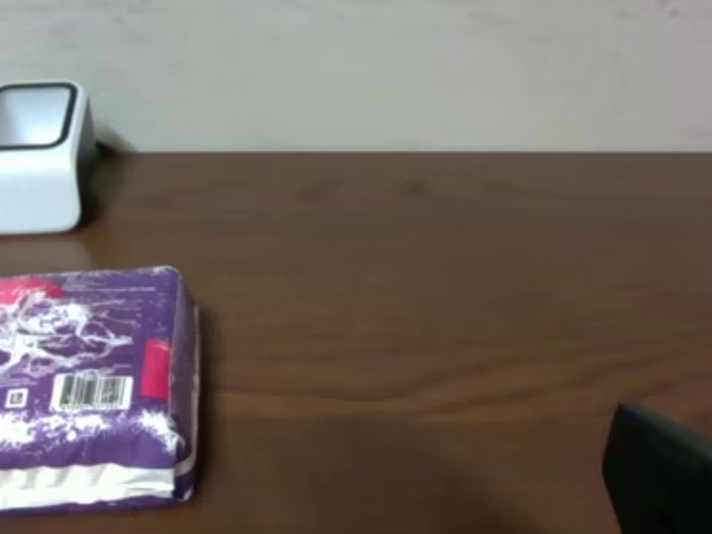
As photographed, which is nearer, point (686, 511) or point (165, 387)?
point (686, 511)

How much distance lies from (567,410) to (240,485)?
17.0 centimetres

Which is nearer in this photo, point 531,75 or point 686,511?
point 686,511

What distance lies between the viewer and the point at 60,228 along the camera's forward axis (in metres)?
0.45

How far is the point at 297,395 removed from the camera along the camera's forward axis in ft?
1.08

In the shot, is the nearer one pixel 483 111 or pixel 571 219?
pixel 571 219

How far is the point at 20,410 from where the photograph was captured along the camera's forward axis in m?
0.23

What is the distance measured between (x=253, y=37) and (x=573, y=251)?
32.2 cm

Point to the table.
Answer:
(533, 291)

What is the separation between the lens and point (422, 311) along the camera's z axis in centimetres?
39.8

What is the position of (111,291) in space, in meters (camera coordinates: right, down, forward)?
(-0.124, 0.013, 0.304)

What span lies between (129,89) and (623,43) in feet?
1.47

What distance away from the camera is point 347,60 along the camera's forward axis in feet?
1.84

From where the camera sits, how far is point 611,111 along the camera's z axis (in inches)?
23.96

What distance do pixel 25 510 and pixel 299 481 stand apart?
0.387 feet

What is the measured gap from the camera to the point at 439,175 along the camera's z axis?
0.57 metres

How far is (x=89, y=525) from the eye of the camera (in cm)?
25.7

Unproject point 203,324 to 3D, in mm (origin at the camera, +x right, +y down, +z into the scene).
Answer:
(-94, 35, 375)
